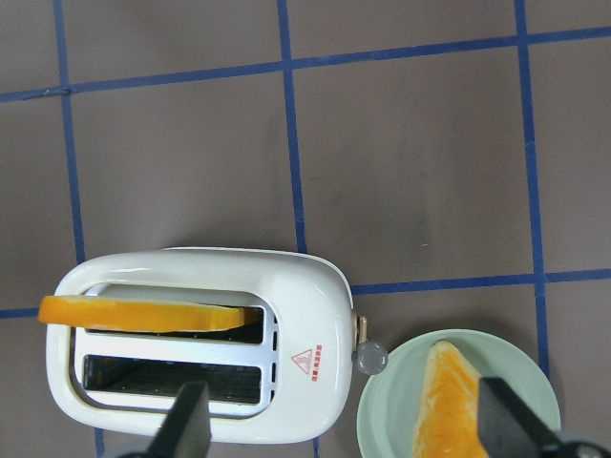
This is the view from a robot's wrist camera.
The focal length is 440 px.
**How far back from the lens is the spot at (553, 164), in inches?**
18 inches

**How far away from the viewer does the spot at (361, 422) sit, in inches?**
18 inches

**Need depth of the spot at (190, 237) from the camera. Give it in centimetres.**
48 centimetres

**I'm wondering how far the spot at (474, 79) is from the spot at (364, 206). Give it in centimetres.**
17 centimetres

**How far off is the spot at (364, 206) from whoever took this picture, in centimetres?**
46 centimetres

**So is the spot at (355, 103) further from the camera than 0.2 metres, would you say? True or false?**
true

